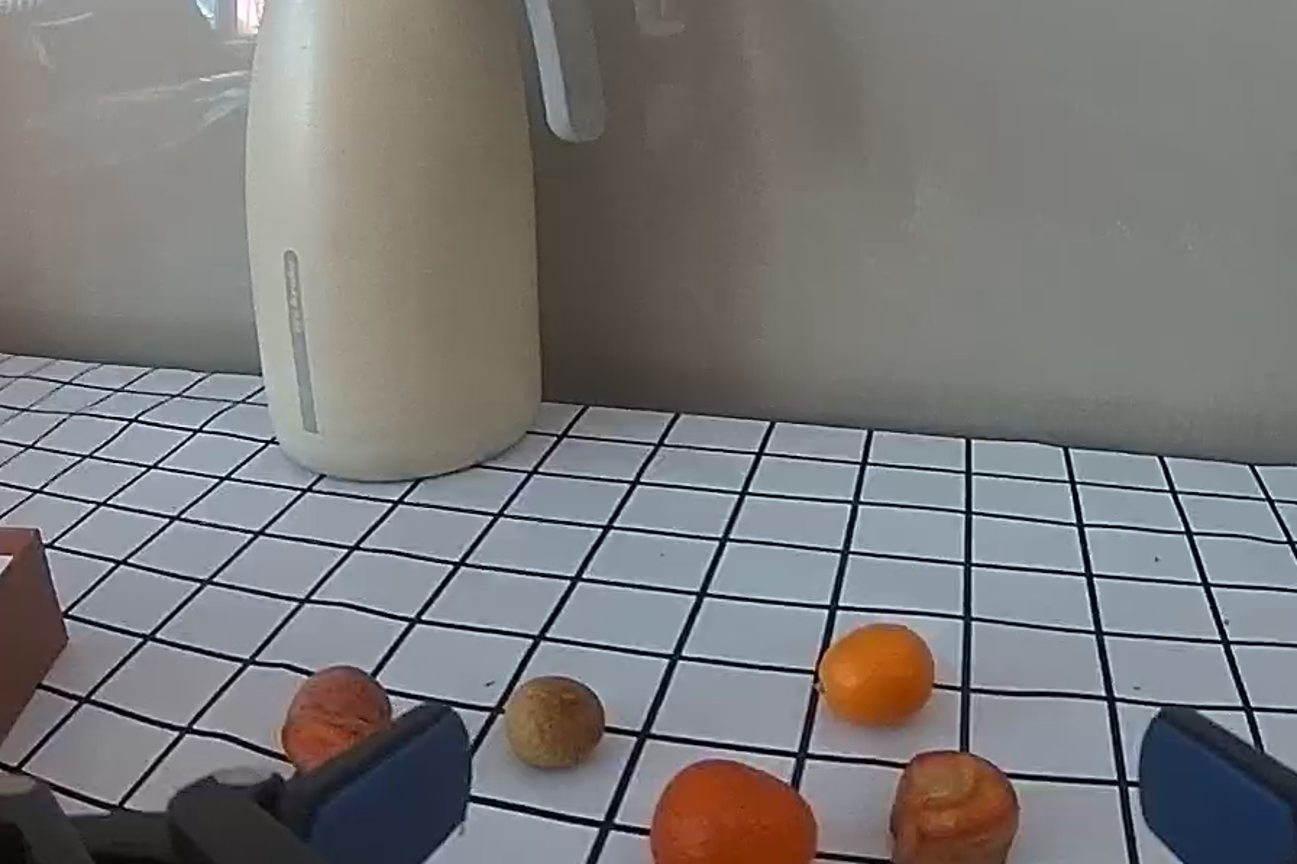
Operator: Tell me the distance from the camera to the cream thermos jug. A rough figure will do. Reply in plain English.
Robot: The camera sees the cream thermos jug at a depth of 15 in.
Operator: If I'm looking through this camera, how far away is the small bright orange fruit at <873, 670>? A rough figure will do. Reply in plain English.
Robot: Along the camera's viewing axis, the small bright orange fruit at <873, 670> is 12 in out.
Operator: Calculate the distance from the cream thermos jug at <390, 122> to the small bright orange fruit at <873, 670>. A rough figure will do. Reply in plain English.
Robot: The segment joining the cream thermos jug at <390, 122> and the small bright orange fruit at <873, 670> has a length of 11 in.
